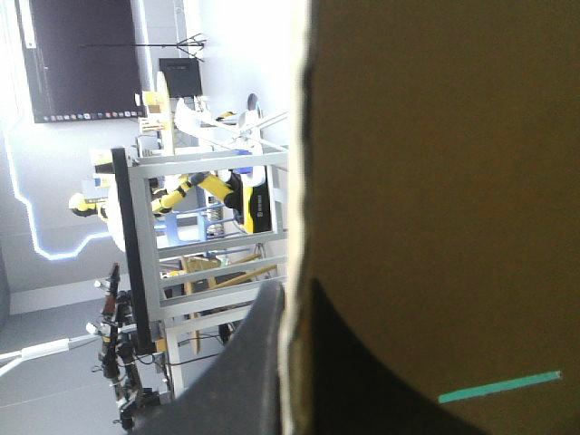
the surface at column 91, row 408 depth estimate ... 3.028m.
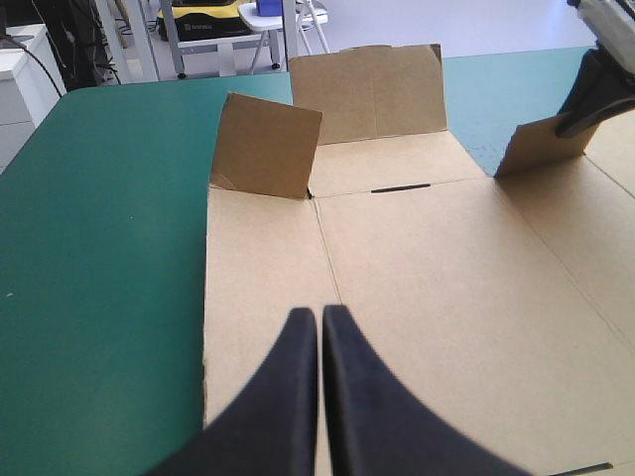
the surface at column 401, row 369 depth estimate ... 0.316m.
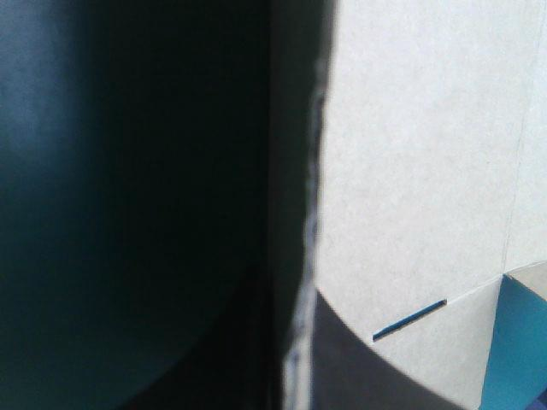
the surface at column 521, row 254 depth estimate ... 0.287m.
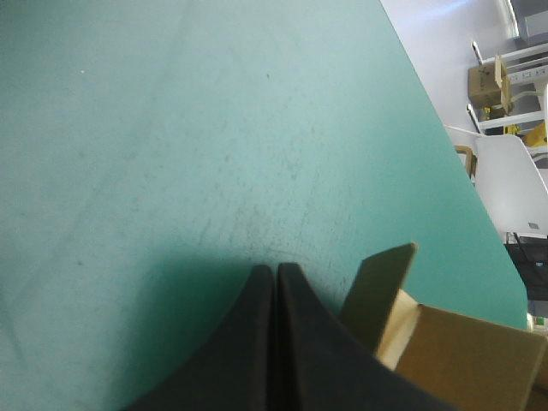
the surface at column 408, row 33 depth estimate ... 2.445m.
